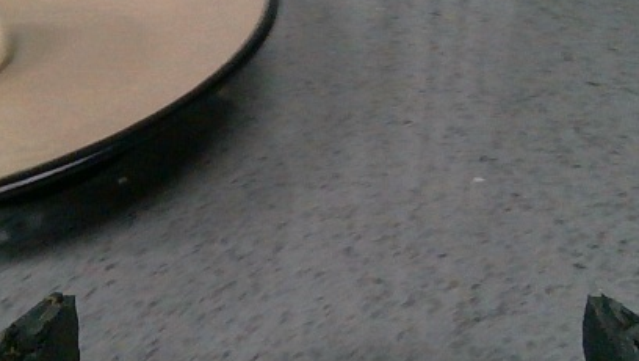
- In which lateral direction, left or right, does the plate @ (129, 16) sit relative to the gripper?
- left
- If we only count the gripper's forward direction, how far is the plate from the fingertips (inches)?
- roughly 8.0 inches
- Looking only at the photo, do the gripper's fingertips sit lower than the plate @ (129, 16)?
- yes
